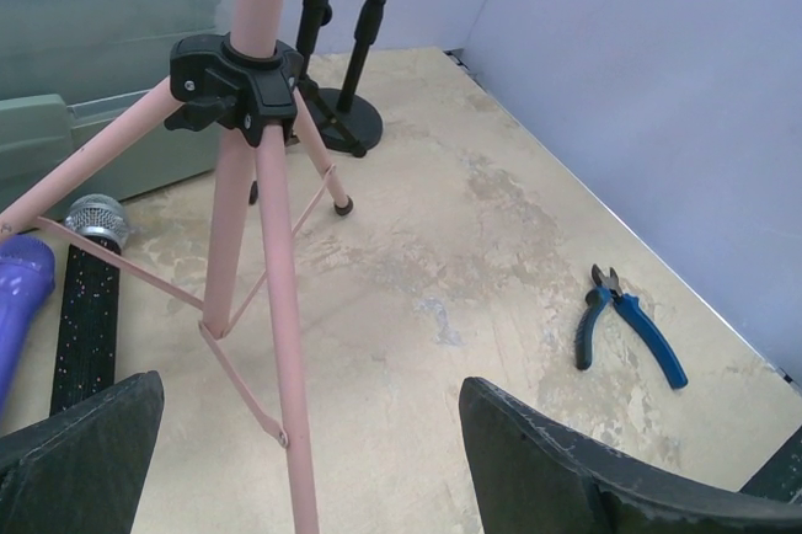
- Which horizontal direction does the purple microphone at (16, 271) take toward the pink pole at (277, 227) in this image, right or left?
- right
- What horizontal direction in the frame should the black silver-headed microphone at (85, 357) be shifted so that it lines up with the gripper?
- right
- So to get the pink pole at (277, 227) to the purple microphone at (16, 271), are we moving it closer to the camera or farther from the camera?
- farther
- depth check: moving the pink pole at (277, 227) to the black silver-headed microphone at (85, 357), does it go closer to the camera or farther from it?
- farther
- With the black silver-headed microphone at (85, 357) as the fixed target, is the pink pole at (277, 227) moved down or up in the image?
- down
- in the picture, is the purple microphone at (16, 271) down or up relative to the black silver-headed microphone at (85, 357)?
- up
